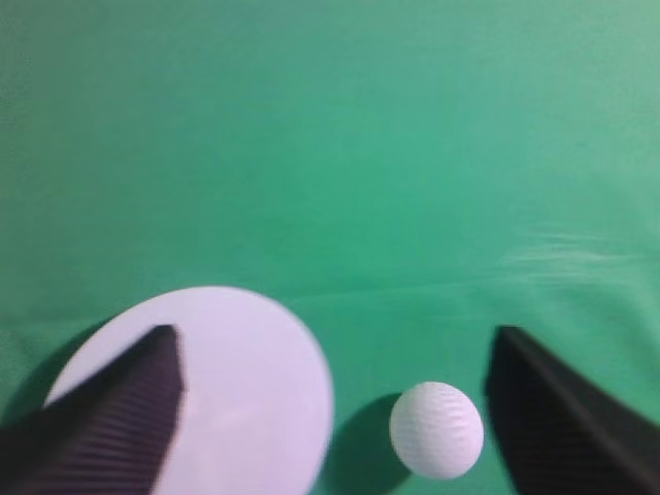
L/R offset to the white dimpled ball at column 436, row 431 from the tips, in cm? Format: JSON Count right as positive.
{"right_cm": 4}
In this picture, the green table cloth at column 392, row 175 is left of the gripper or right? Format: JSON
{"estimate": "right"}
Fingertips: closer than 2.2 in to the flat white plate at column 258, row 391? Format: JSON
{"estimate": false}
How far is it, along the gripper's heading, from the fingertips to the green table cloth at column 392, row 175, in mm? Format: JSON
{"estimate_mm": 126}
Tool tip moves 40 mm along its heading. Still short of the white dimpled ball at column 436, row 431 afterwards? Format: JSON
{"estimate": true}
